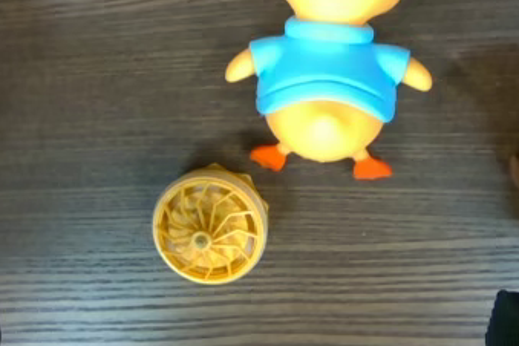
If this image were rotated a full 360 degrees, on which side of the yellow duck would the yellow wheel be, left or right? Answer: Left.
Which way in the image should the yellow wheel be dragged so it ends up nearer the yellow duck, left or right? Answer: Right.
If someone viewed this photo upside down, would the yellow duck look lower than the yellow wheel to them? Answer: Yes.
